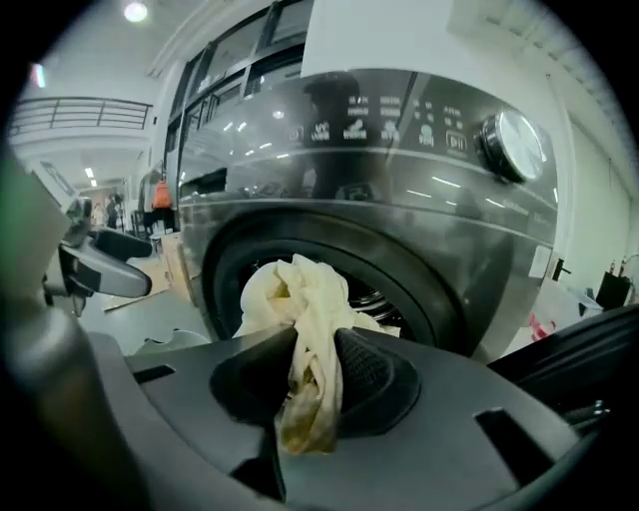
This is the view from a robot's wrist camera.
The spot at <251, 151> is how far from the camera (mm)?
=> 143 mm
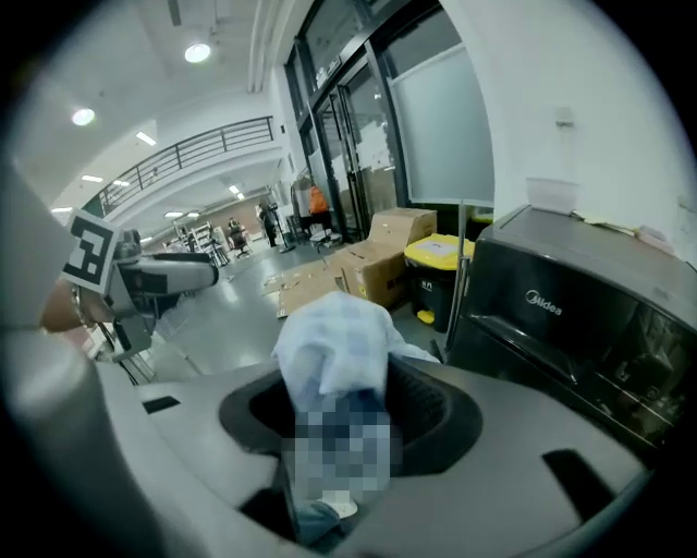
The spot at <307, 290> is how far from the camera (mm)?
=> 1843 mm
